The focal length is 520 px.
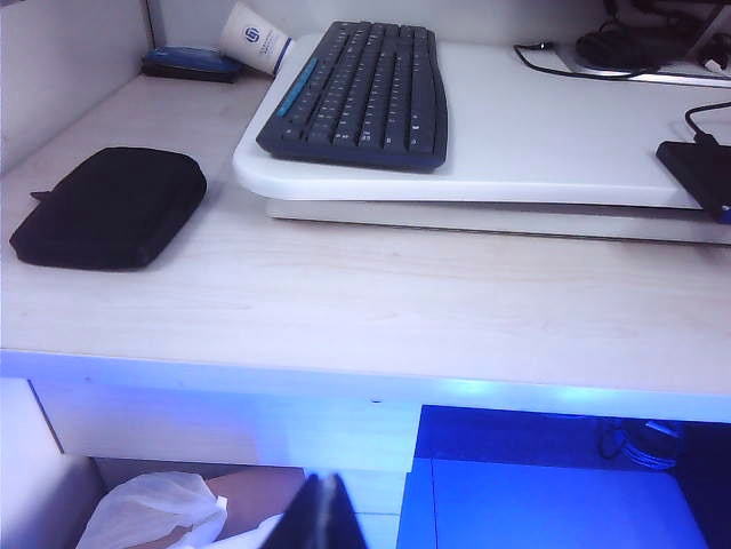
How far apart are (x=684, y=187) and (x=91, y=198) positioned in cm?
45.0

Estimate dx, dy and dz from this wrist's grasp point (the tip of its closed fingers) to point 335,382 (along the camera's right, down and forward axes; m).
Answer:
(-0.014, 0.025, 0.212)

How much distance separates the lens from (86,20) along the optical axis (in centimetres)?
52.4

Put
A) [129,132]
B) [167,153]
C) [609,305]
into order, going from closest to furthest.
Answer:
[609,305] < [167,153] < [129,132]

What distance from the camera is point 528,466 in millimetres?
964

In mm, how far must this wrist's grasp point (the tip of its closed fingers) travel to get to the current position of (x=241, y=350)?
228

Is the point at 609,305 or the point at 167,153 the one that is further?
the point at 167,153

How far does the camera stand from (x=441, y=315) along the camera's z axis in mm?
347

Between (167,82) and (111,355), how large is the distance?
472mm

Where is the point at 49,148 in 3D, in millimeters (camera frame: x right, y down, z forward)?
(-307, -120, 491)

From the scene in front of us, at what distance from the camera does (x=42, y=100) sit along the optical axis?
457 mm

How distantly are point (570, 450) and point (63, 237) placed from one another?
93.6 centimetres

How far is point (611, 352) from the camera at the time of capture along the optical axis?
0.330 m

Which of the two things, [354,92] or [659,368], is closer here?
[659,368]

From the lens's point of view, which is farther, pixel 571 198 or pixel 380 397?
pixel 571 198

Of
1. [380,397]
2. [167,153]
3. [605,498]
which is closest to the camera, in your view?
[380,397]

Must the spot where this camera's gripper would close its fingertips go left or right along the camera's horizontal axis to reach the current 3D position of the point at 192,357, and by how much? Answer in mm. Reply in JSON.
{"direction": "left", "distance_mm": 97}

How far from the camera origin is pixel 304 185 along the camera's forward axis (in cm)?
39.1

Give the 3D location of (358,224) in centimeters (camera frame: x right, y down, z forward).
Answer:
(-1.4, -4.2, 42.8)

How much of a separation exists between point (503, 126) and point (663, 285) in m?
0.191

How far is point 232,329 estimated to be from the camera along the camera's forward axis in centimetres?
32.4

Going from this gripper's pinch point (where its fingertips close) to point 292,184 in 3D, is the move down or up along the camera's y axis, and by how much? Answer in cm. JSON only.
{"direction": "up", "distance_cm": 10.7}

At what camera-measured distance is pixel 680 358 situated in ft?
1.085

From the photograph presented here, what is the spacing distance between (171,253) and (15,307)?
0.099 meters

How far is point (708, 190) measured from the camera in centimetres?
37.1

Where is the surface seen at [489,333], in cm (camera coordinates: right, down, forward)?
(7.4, 3.7, 33.7)

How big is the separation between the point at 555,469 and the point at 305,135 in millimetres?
819
